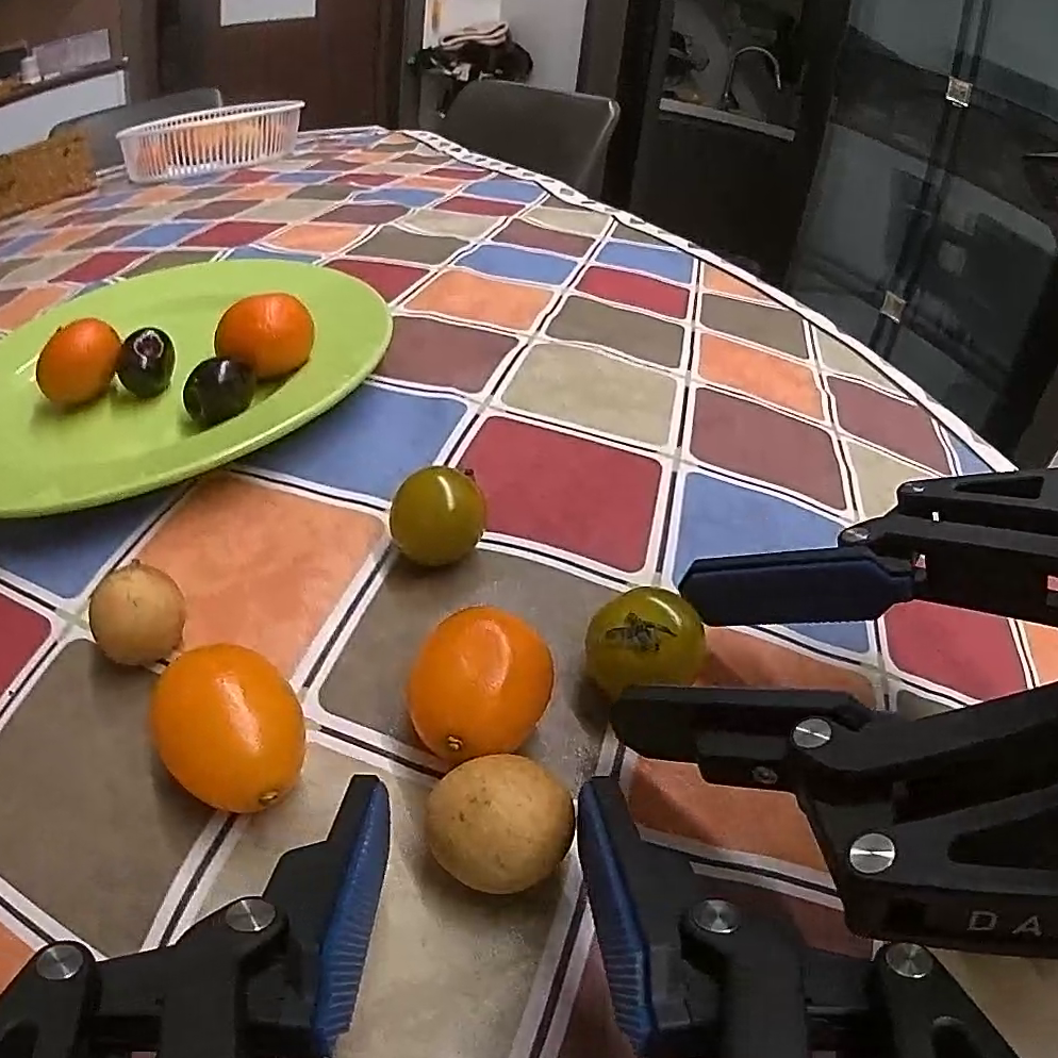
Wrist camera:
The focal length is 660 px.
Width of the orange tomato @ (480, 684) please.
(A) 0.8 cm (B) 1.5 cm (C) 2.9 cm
(C)
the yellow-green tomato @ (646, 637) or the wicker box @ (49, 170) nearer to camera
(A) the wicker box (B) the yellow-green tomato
(B)
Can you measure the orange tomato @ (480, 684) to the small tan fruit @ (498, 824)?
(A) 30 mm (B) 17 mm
(A)
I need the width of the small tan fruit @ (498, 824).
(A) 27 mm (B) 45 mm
(A)
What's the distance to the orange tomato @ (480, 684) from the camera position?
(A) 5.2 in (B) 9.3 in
(A)
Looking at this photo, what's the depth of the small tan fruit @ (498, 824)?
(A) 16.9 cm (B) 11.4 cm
(B)
